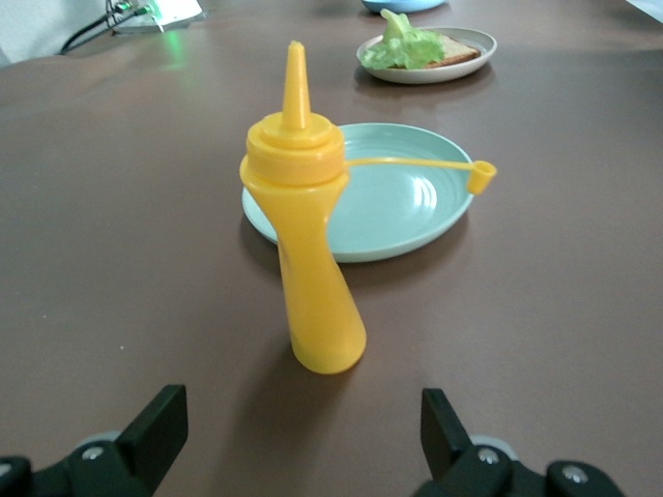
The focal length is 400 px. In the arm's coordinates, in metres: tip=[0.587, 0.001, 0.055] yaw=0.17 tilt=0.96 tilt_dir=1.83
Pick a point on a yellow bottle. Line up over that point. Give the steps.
Yellow bottle: pixel (306, 249)
Spot straight below the gripper: (328, 452)
Gap right in the image ~ 0.006 m (as if seen from straight overhead; perspective puts the point's pixel left of the landing spot)
Gap up in the image ~ 0.042 m
Image right, in the arm's axes = (cos(yaw), sin(yaw)) = (cos(0.17), sin(0.17)) = (0.986, 0.169)
Image up, in the arm's axes = (-sin(yaw), cos(yaw)) = (-0.169, 0.986)
Move = gap right * image right + gap up * image up = 0.006 * (0.986, 0.169) + 0.042 * (-0.169, 0.986) = (-0.001, 0.042) m
Goal = tip + move = (0.587, 0.001) + (-0.001, 0.042) = (0.586, 0.043) m
Length of the move = sqrt((-0.001)**2 + 0.042**2) = 0.042 m
Lined up before the move (within 0.02 m)? 0.042 >= 0.02, so no
